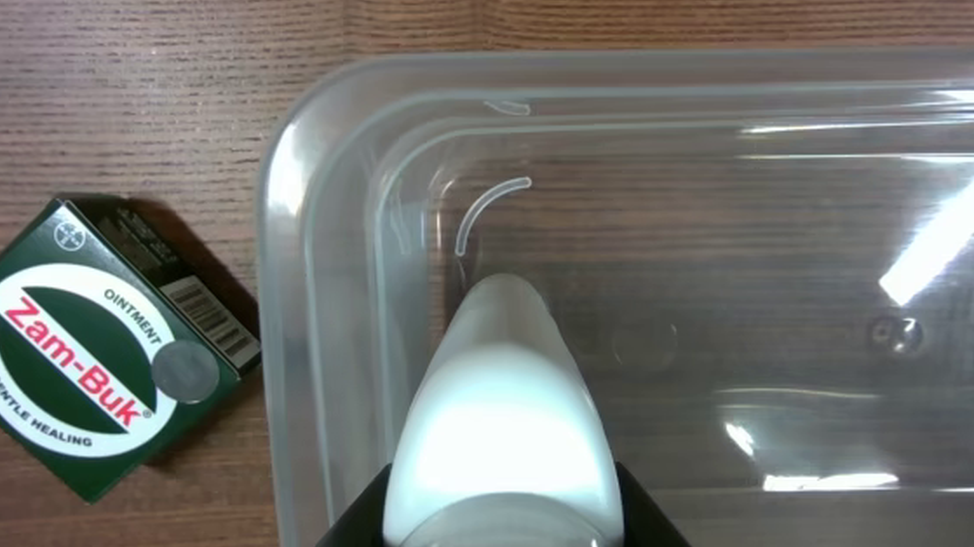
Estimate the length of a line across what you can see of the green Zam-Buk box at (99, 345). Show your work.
True size ≈ 6.6 cm
Edge pixels: (4, 249), (185, 431)
Size in the image = √((185 − 4)² + (431 − 249)²) = 257 px
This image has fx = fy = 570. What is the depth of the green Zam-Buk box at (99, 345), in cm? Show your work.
Distance = focal length × true size ÷ size in the image = 570 × 6.6 ÷ 257 = 14.6 cm
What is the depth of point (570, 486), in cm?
7.5
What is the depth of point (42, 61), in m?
0.16
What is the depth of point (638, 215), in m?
0.17
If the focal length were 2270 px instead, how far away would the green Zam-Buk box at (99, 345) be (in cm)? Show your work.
Distance = focal length × true size ÷ size in the image = 2270 × 6.6 ÷ 257 = 58.3 cm
